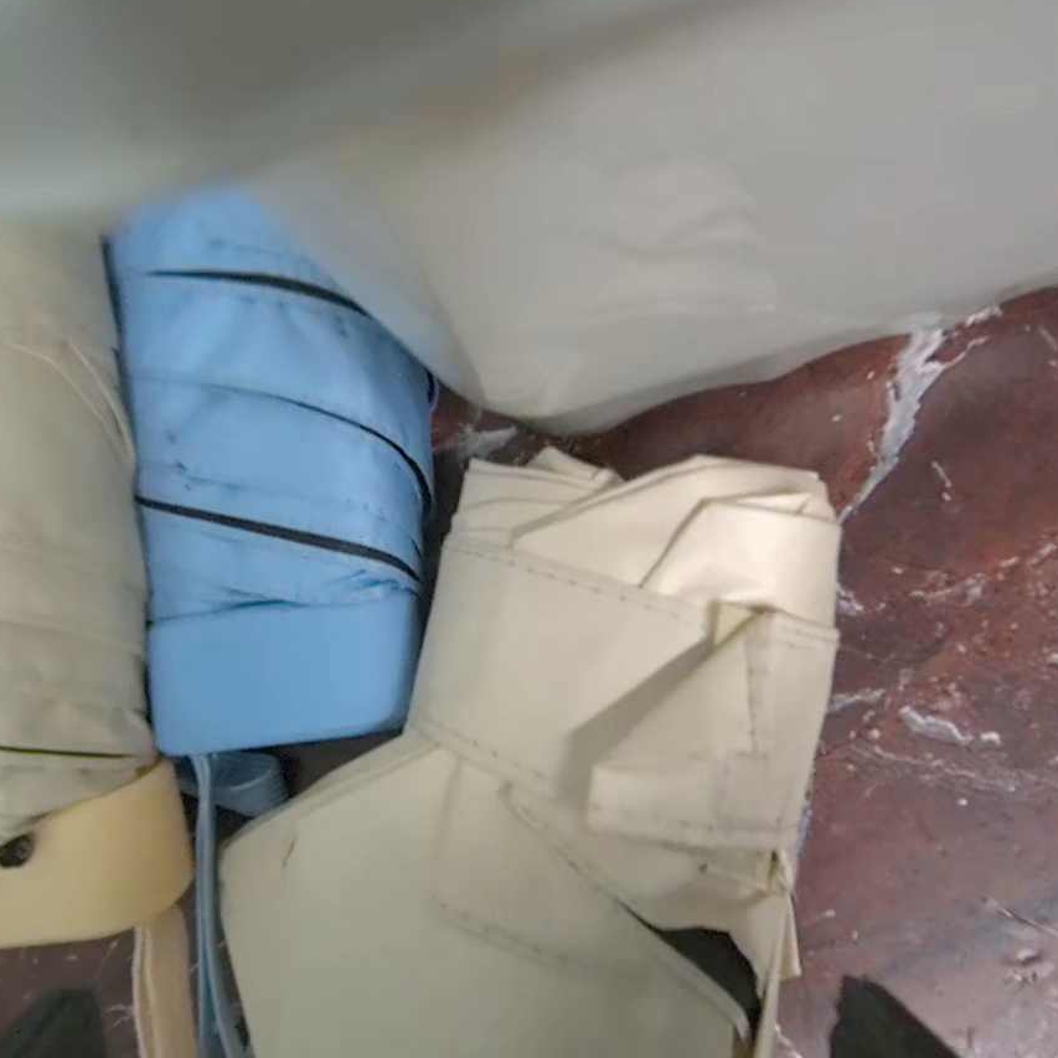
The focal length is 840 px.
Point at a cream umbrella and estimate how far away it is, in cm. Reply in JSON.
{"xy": [504, 904], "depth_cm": 11.7}
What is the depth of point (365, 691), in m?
0.15
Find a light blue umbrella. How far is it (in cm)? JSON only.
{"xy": [273, 504], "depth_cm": 14.8}
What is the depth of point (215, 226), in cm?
14.8
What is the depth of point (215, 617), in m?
0.15
